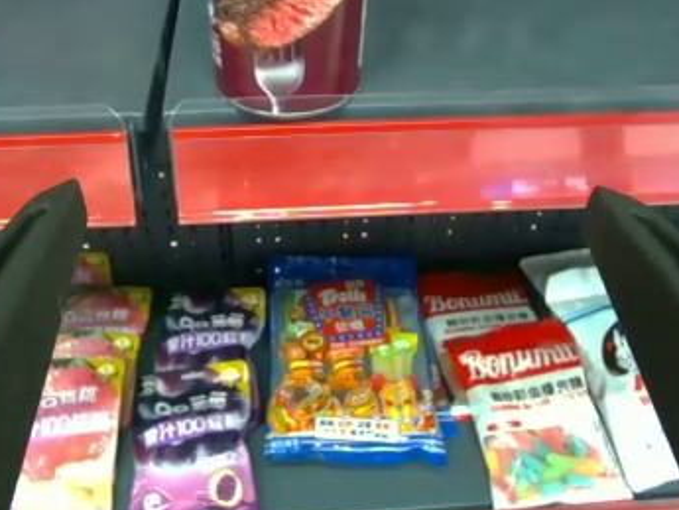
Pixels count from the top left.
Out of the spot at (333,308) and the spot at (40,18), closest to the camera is the spot at (40,18).
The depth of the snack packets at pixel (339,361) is 63.1 centimeters.
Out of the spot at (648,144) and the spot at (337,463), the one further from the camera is the spot at (337,463).
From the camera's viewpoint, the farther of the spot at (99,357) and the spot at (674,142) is the spot at (99,357).
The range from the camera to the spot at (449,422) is 61.9 centimeters.
